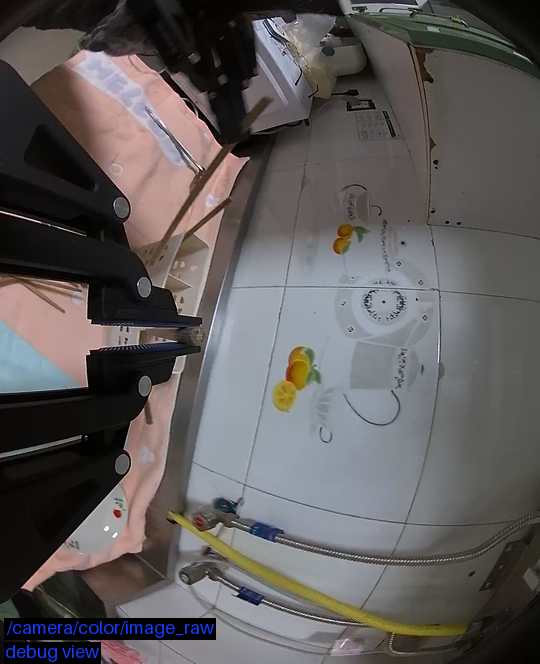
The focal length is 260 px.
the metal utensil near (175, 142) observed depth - 41 cm.
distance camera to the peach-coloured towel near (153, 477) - 38 cm.
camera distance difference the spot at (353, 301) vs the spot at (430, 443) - 11 cm.
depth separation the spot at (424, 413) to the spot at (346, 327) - 9 cm.
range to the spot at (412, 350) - 30 cm.
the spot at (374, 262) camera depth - 36 cm.
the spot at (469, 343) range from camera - 26 cm.
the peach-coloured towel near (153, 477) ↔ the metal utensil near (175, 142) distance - 67 cm.
